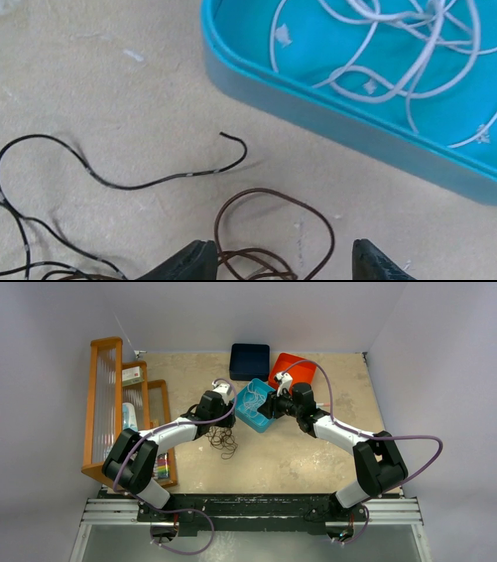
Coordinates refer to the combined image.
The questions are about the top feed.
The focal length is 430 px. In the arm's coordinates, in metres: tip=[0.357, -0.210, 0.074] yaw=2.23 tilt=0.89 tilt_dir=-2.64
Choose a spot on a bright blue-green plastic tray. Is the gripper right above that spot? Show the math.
Bright blue-green plastic tray: at (355, 129)
Where the gripper would land: (264, 234)
Error right in the image ~ 0.033 m
Error up in the image ~ 0.045 m
Image right, in the arm's axes = (cos(yaw), sin(yaw)) = (cos(2.23), sin(2.23)) = (-0.612, 0.790)
Image up, in the arm's axes = (-sin(yaw), cos(yaw)) = (-0.790, -0.612)
Move = error right * image right + error up * image up = 0.033 * (-0.612, 0.790) + 0.045 * (-0.790, -0.612) = (-0.056, -0.001) m
Target = tip + move = (0.357, -0.210) + (-0.056, -0.001) = (0.301, -0.211) m
Distance to move = sqrt((-0.056)**2 + (-0.001)**2) = 0.056 m
Lined up (within 0.02 m)? 0.056 >= 0.02, so no
